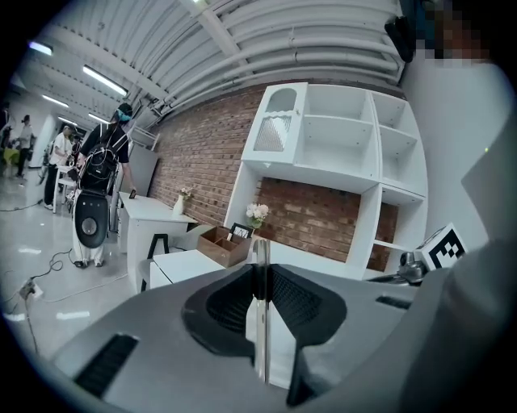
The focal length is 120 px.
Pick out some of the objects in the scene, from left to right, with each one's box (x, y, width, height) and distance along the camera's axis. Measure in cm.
- white desk: [149, 250, 75, 39]; 31.3 cm
- white vase: [172, 195, 12, 21]; 114.7 cm
- brown wooden box: [197, 227, 54, 41]; 47.9 cm
- black picture frame: [229, 223, 25, 18]; 61.5 cm

